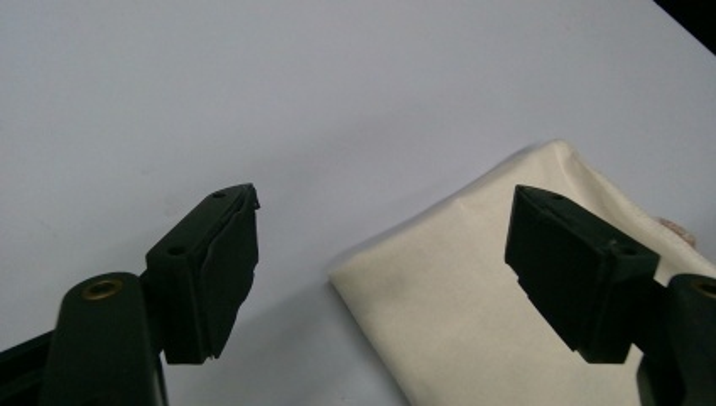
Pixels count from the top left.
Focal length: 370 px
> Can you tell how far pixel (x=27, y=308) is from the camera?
Pixel (x=27, y=308) sits about 0.121m away.
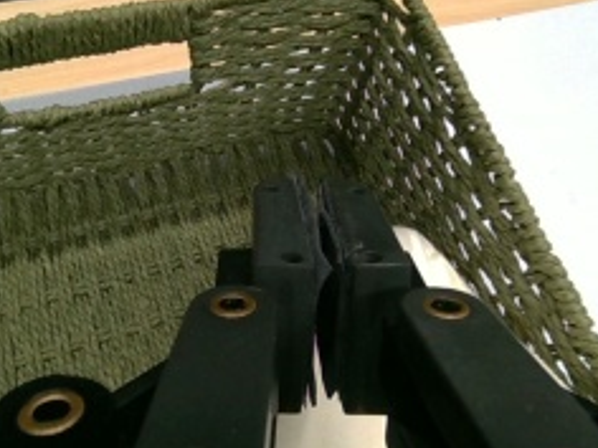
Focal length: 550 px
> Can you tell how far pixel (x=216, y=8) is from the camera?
Pixel (x=216, y=8) sits about 0.213m away.
